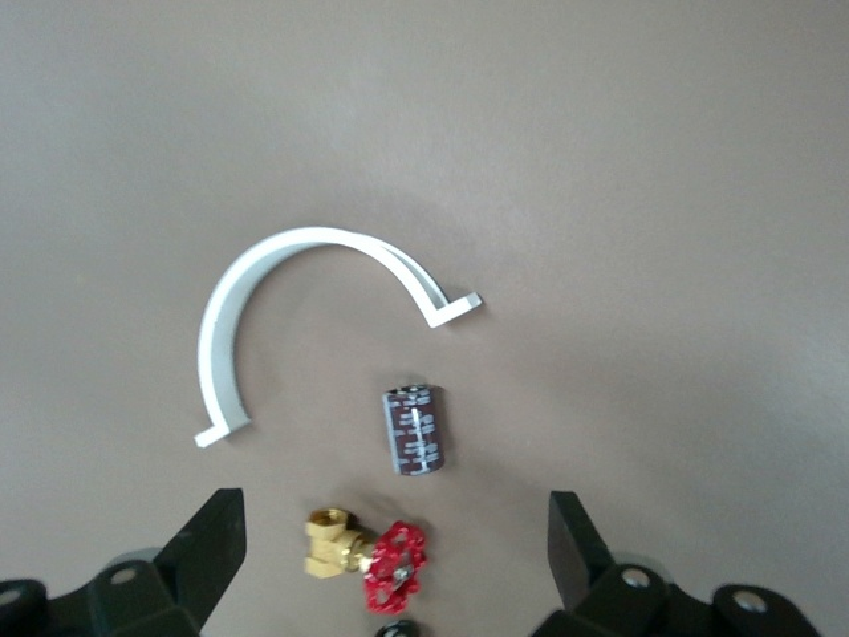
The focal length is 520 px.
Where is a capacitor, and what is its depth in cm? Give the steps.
Pixel: (413, 427)
Edge pixels: (408, 386), (419, 475)
Span in pixels = sqrt((419 - 408)**2 + (475 - 386)**2) = 90 px
Actual span ~ 4.9 cm
Depth = focal length * actual span / span in pixels = 520 * 4.9 / 90 = 28.3 cm
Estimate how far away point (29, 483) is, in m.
0.397
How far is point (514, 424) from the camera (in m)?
0.297
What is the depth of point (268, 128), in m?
0.318
